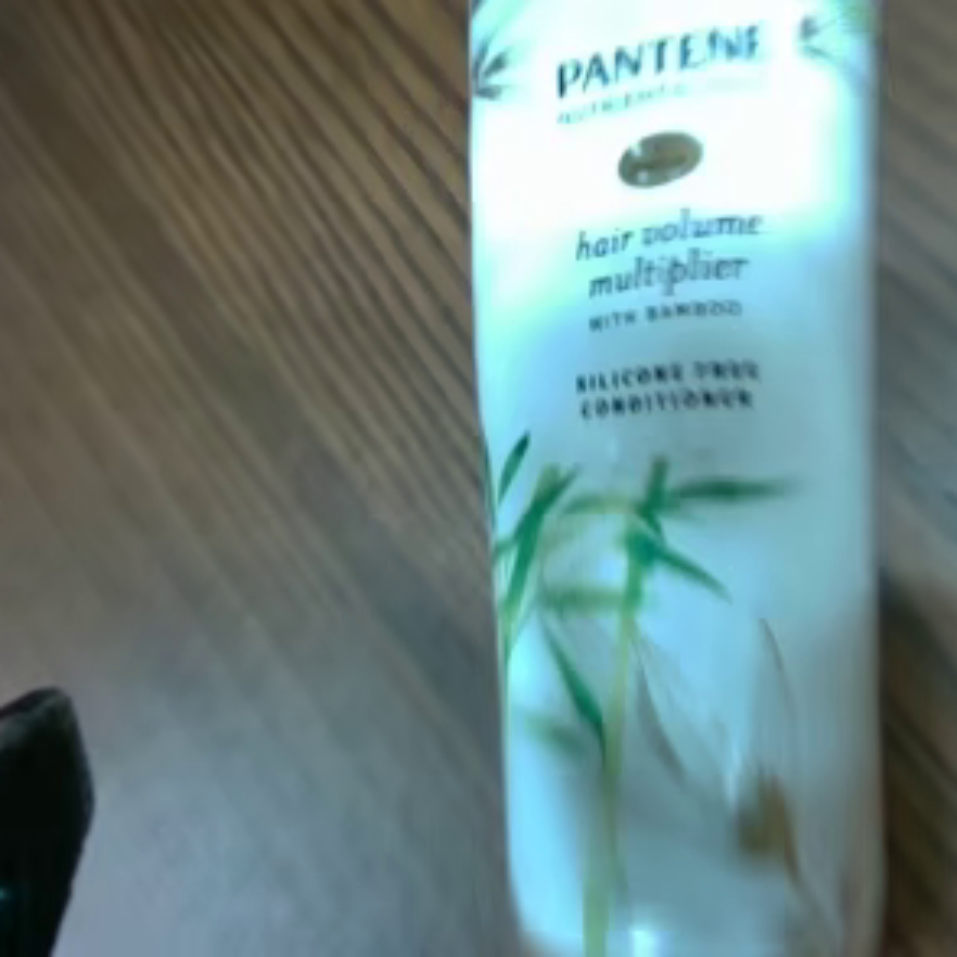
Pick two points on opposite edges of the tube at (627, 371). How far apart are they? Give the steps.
True span ≈ 5.6 cm
Opposite edges: (480, 371), (870, 371)
Apparent span = 870 − 480 = 390 px
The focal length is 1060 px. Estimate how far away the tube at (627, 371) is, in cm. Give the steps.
Distance = focal length × true span / apparent span = 1060 × 5.6 / 390 = 15.2 cm
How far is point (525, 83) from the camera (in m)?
0.161
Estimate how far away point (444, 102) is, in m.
0.190
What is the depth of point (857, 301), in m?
0.146
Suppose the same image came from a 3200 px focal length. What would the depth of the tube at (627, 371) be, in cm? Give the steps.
Distance = focal length × true span / apparent span = 3200 × 5.6 / 390 = 45.9 cm
